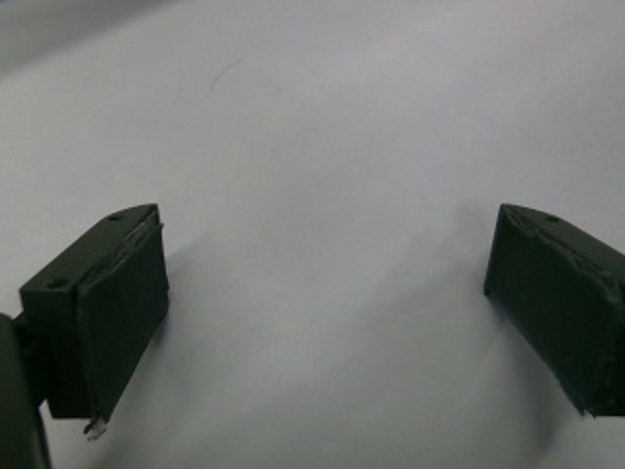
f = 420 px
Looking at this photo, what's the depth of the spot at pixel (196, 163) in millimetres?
118 mm
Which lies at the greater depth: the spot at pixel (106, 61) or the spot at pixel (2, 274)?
the spot at pixel (106, 61)
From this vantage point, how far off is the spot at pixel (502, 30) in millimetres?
147 mm
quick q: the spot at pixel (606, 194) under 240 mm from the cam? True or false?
true
